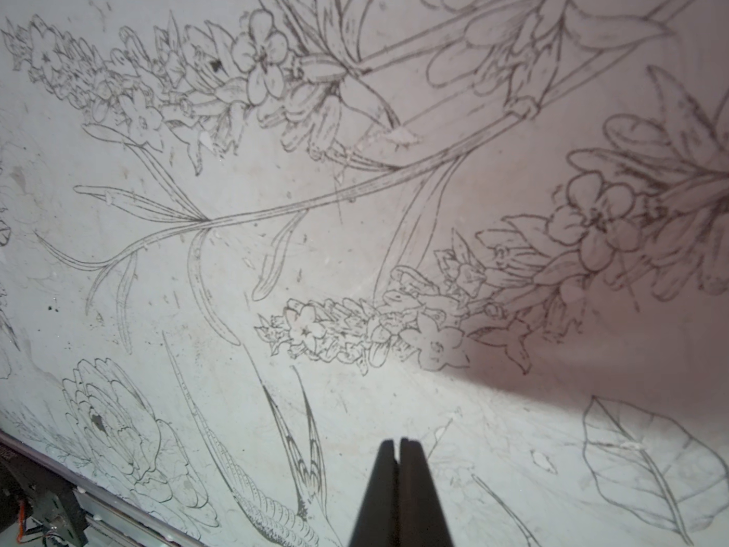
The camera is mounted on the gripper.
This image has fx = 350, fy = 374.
<question>Distance between the bare printed table located at (398, 281) and point (320, 398) please
Measure in mm.</question>
<answer>About 64 mm.</answer>
<question>what is distance between point (68, 372) and point (36, 142)
Measure in mm.</question>
<answer>About 146 mm.</answer>
<question>Distance, point (533, 531) to point (207, 423)? Measure in mm.</question>
<answer>About 160 mm.</answer>
<question>ok so point (36, 142) and the bare printed table located at (398, 281), which one is further away from the camera in this shot</question>
<answer>Point (36, 142).</answer>
<question>point (533, 531) or point (68, 372) nearer to camera</question>
<answer>Point (533, 531).</answer>
<question>Point (519, 334) nearer to the lens than point (207, 423)? (Y/N)</question>
<answer>Y.</answer>
